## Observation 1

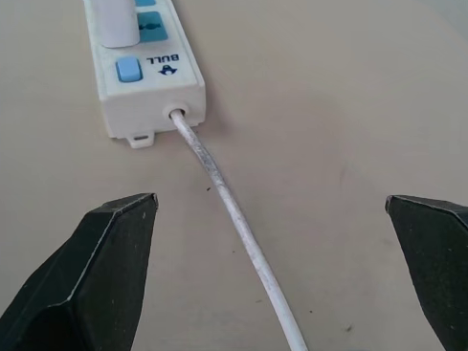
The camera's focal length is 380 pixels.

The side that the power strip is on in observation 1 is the left.
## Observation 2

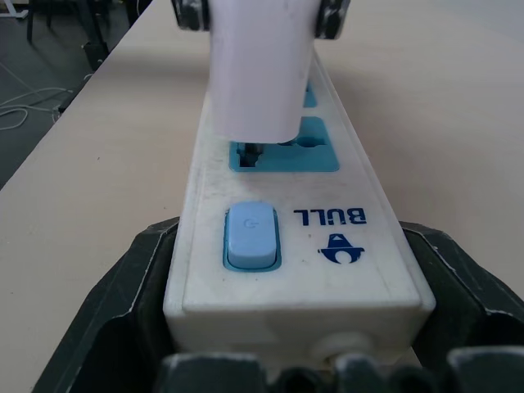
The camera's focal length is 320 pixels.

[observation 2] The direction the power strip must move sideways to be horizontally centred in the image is left.
